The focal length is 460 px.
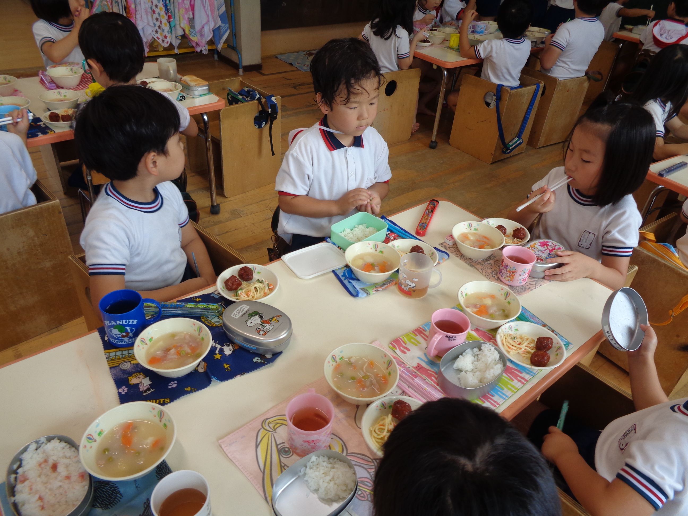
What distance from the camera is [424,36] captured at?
4.09 metres

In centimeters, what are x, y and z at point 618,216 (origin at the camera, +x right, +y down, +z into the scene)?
(94, -14, 158)

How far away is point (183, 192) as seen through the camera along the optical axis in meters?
2.31

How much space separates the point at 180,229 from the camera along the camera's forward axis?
164 centimetres

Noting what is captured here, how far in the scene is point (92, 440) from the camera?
0.85 m

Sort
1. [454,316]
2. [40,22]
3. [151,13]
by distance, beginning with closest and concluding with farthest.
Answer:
[454,316] < [40,22] < [151,13]

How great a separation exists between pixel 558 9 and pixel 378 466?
21.4 ft

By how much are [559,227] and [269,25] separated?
4.97 meters

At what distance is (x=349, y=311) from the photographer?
1263 millimetres

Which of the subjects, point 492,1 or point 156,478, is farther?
point 492,1

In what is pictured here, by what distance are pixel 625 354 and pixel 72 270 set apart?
2275mm

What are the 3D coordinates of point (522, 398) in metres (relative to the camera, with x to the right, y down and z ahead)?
(0.41, 0.32, 1.05)

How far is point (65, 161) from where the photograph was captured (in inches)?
124

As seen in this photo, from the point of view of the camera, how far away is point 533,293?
1.39m

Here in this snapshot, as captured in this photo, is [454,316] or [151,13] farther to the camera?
[151,13]

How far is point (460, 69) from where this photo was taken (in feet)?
15.9

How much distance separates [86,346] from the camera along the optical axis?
1097mm

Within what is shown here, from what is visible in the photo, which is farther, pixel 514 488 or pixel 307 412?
pixel 307 412

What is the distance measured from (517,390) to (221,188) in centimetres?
266

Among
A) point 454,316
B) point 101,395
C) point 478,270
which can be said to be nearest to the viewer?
point 101,395

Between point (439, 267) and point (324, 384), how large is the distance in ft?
2.00

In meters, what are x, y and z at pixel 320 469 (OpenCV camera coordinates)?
(-0.04, 0.38, 0.83)

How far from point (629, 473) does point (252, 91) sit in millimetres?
2838
